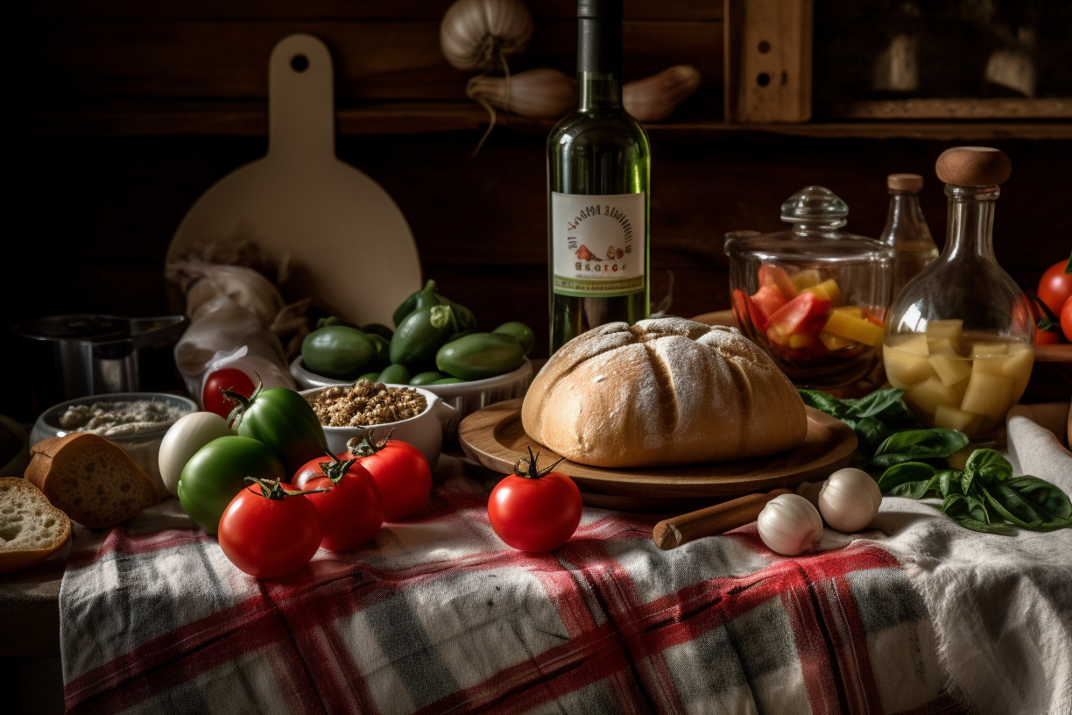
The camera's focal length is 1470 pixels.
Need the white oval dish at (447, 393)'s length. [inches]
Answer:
I'd put the white oval dish at (447, 393) at 7.1 inches.
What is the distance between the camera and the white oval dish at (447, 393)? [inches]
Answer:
About 45.0 inches.
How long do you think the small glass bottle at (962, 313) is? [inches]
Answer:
around 8.4 inches
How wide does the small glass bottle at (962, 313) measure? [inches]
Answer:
4.2 inches
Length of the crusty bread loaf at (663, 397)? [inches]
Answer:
7.5 inches.
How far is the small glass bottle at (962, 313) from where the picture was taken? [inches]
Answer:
Roughly 43.6 inches from the viewpoint.
